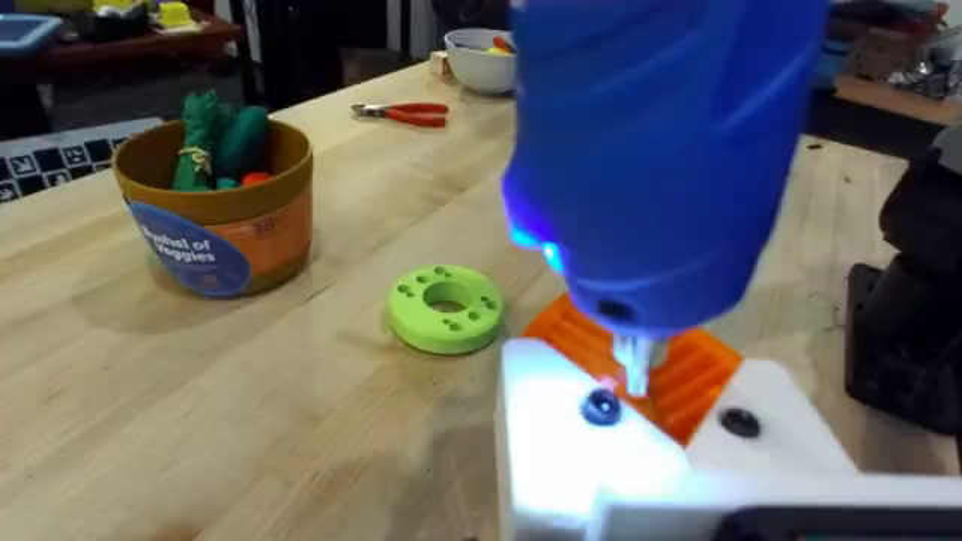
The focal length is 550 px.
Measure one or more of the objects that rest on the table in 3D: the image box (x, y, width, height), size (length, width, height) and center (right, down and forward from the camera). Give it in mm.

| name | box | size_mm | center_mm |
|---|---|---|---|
| green plastic ring | [389, 264, 115, 91] | [82, 78, 22] | [-26, 33, 416] |

